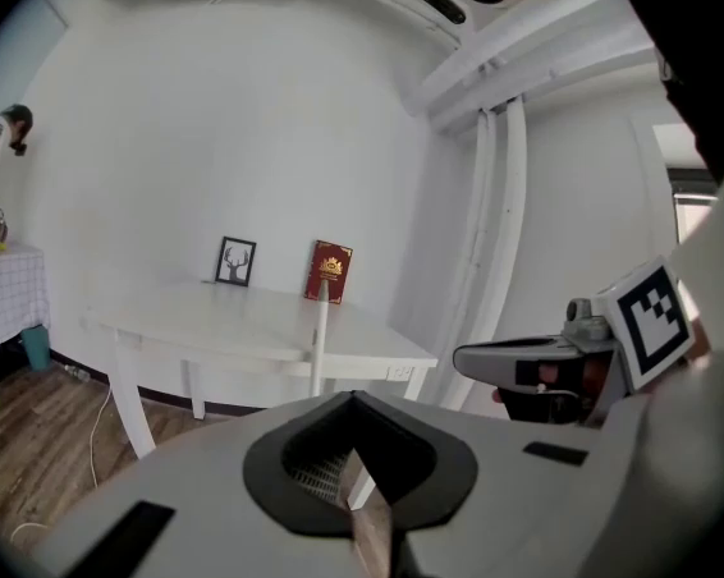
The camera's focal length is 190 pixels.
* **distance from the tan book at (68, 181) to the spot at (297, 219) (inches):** no tan book in view
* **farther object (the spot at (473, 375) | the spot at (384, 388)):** spot at (384, 388)
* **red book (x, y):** (329, 274)
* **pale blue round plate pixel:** not in frame
